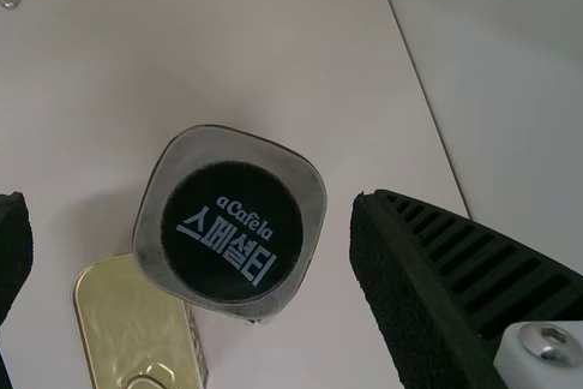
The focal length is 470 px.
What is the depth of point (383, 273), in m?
0.094
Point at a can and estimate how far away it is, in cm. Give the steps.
Pixel: (148, 372)
Edges: (88, 364), (198, 339)
Size in pixels = sqrt((198 - 88)^2 + (364 - 339)^2) = 113 px
Actual size: about 5.8 cm
Depth = focal length * actual size / size in pixels = 470 * 5.8 / 113 = 24.1 cm
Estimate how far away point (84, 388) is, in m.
0.285
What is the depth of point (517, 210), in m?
0.246
